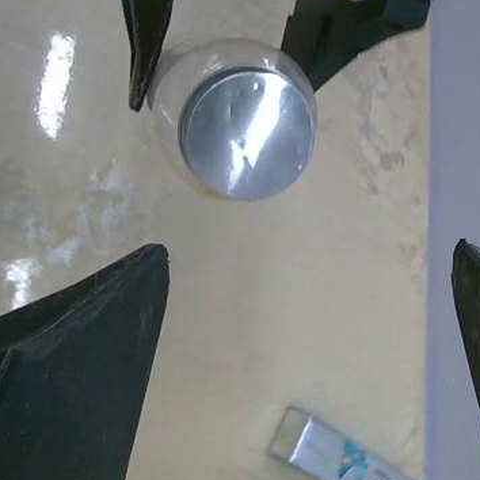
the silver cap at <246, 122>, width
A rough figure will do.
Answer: 5 centimeters.
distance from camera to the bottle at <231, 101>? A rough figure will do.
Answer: 20 centimeters.
